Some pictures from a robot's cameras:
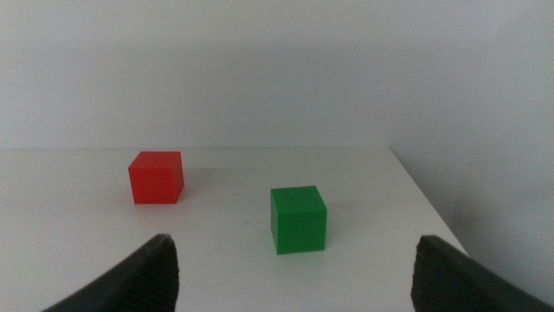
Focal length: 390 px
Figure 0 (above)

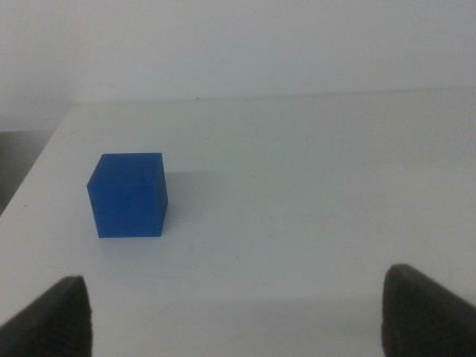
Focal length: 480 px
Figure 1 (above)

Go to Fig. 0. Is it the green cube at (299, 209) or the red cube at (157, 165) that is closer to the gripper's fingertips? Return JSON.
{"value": "green cube"}
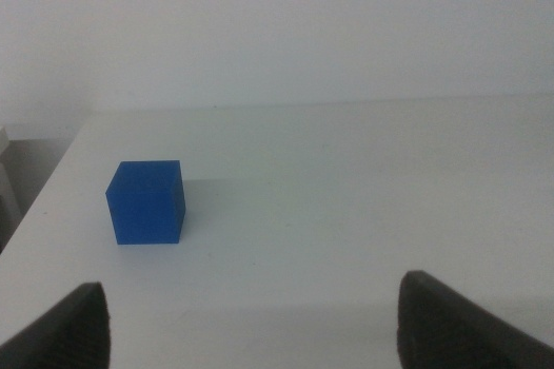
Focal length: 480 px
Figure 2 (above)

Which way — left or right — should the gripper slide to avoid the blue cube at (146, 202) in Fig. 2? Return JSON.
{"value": "right"}
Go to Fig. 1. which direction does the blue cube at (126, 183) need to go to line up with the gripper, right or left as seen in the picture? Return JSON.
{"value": "right"}
